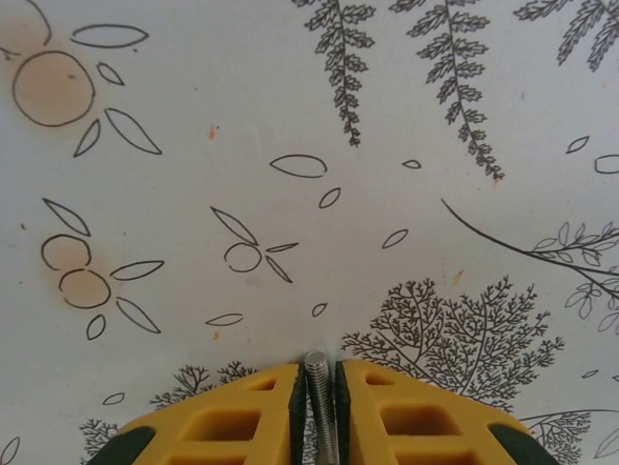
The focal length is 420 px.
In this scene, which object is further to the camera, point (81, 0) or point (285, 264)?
point (285, 264)

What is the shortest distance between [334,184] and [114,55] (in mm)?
41

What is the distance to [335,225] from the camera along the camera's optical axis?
0.078 meters

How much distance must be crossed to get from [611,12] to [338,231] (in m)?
0.058

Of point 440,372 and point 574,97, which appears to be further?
point 440,372

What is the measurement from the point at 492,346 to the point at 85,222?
0.292 feet

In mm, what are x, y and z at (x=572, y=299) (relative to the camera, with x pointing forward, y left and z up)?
(90, -58, -15)

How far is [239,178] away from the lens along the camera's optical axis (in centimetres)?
7.3

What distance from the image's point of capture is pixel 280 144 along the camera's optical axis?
0.071 metres

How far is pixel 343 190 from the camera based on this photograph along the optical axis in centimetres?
7.6

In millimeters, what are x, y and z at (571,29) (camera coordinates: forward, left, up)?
(67, -43, 33)

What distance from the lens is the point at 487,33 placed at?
2.60 inches

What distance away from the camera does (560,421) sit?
0.349ft

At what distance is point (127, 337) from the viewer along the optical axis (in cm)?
8.6

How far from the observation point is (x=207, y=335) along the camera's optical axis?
0.285 feet

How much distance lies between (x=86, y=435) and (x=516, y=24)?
12.1cm

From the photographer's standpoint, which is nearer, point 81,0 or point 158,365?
point 81,0

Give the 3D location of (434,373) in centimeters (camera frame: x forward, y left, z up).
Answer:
(9.6, -2.9, -3.3)

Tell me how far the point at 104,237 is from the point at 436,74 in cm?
6.5

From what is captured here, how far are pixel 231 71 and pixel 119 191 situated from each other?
0.029m

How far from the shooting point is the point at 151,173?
72 millimetres
